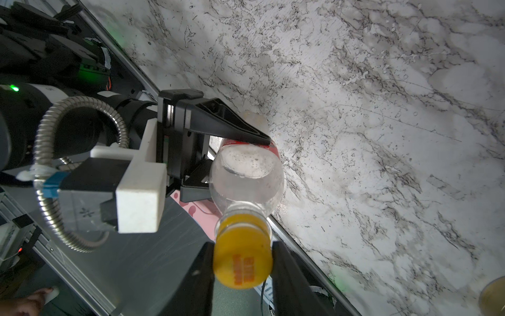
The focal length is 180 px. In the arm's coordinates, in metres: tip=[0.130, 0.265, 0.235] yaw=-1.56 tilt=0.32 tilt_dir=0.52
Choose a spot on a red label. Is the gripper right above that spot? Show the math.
Red label: pixel (227, 142)
Where the gripper would land: (247, 254)
Error right in the image ≈ -0.031 m
Error up in the image ≈ 0.046 m
Image right, in the arm's axes = (cos(yaw), sin(yaw)) = (cos(-1.56), sin(-1.56)) = (0.011, -1.000)
Image up, in the arm's axes = (-sin(yaw), cos(yaw)) = (1.000, 0.011)
Move = error right * image right + error up * image up = -0.031 * (0.011, -1.000) + 0.046 * (1.000, 0.011) = (0.046, 0.032) m
New position = tip + move = (0.130, 0.265) + (0.046, 0.032) = (0.176, 0.297) m
Distance to move = sqrt(0.046^2 + 0.032^2) = 0.056 m
Lined up (within 0.02 m)? 0.056 >= 0.02, so no
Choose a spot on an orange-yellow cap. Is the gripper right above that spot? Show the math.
Orange-yellow cap: pixel (242, 251)
Where the gripper would land: (247, 254)
Error right in the image ≈ 0.000 m
Error up in the image ≈ 0.013 m
Image right, in the arm's axes = (cos(yaw), sin(yaw)) = (cos(-1.56), sin(-1.56)) = (0.011, -1.000)
Image up, in the arm's axes = (-sin(yaw), cos(yaw)) = (1.000, 0.011)
Move = error right * image right + error up * image up = 0.000 * (0.011, -1.000) + 0.013 * (1.000, 0.011) = (0.013, 0.000) m
New position = tip + move = (0.130, 0.265) + (0.013, 0.000) = (0.143, 0.265) m
Distance to move = sqrt(0.013^2 + 0.000^2) = 0.013 m
Lined up (within 0.02 m)? 0.013 < 0.02, so yes
